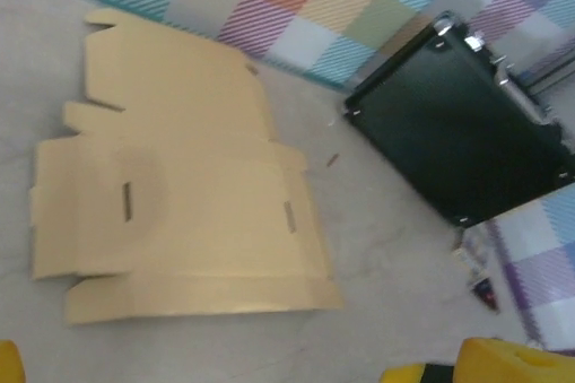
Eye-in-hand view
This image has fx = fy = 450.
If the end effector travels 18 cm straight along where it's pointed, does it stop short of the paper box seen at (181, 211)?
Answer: yes
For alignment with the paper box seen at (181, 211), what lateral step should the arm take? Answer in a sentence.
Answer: For the fingers to line up with the paper box seen at (181, 211), the hand should shift 5.3 cm to the left.
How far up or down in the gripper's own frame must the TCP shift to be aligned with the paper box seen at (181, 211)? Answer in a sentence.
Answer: In the end effector's frame, the vertical correction needed to align with the paper box seen at (181, 211) is 13.9 cm down.
